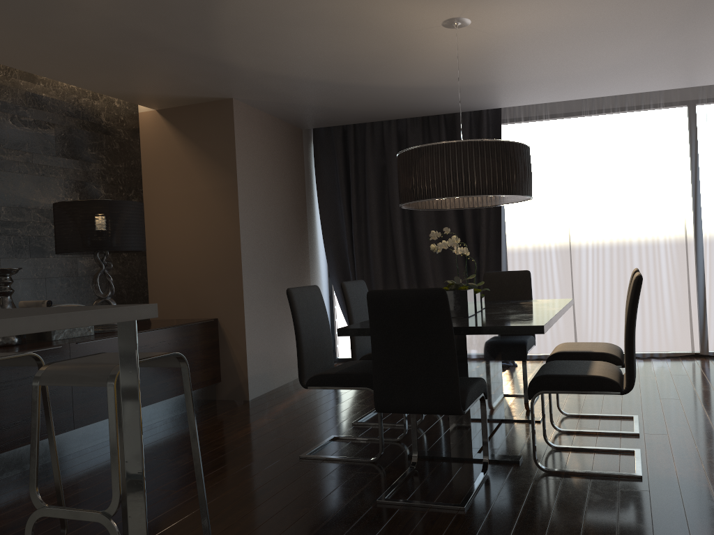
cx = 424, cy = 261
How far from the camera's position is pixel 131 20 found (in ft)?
11.2

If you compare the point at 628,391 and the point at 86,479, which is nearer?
the point at 628,391

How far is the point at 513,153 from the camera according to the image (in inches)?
134

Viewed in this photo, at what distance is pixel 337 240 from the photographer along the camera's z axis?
21.8 ft

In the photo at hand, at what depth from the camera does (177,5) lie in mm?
3253

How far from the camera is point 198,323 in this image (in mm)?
4904

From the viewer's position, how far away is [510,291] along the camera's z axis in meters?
4.71

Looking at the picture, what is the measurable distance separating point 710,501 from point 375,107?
421 centimetres

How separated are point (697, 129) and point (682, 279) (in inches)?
57.7

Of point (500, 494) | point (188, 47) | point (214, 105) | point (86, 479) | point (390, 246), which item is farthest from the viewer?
point (390, 246)

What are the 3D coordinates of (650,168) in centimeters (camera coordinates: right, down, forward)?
(222, -91, 601)

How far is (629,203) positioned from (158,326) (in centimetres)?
443

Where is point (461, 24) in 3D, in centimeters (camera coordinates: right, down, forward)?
(22, -143, 369)

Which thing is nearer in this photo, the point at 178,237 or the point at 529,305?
the point at 529,305

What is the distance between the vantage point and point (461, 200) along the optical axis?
360 cm

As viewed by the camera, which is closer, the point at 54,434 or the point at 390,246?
the point at 54,434

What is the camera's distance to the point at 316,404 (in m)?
4.79

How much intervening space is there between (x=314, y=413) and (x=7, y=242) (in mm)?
2398

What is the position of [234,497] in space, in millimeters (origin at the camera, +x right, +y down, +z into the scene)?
(-909, 1127, 2932)

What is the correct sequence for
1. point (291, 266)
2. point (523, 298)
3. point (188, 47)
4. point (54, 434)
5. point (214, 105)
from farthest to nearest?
point (291, 266) → point (214, 105) → point (523, 298) → point (188, 47) → point (54, 434)

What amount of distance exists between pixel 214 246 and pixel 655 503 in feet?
12.8

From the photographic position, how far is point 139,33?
3.60 m

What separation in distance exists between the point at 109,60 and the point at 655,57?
151 inches
